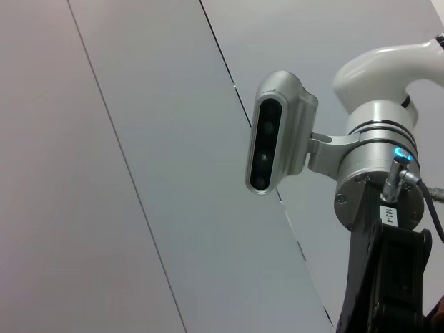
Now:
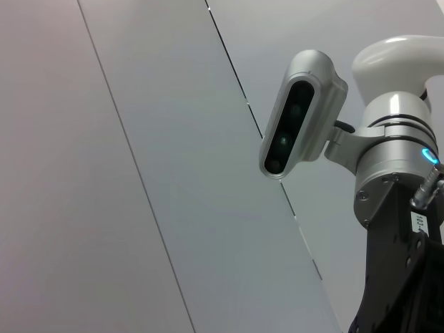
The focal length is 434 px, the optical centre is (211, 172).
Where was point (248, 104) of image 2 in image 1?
[235, 88]
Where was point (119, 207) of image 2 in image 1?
[103, 188]
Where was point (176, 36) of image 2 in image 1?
[161, 16]
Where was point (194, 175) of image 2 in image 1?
[179, 158]
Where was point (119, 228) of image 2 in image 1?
[103, 210]
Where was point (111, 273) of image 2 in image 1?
[95, 253]
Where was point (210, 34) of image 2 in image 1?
[196, 15]
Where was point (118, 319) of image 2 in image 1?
[101, 299]
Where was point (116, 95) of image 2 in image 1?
[100, 76]
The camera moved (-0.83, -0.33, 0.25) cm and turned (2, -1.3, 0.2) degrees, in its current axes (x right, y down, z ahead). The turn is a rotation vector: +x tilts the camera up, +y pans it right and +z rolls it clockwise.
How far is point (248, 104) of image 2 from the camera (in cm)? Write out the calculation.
Same point in image 1: (235, 88)
Lens distortion: small
Without the rotation = (235, 88) rotated by (-2, 1.3, -0.2) degrees = (244, 103)
Shift in x = 244 - 248 = -4 px, too small to triangulate
Depth by eye ≈ 96.5 cm
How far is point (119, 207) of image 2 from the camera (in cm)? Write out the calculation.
Same point in image 1: (103, 188)
Lens distortion: small
Without the rotation = (103, 188) rotated by (-2, 1.3, -0.2) degrees = (113, 203)
Shift in x = 113 - 119 = -6 px, too small to triangulate
Depth by eye ≈ 57.2 cm
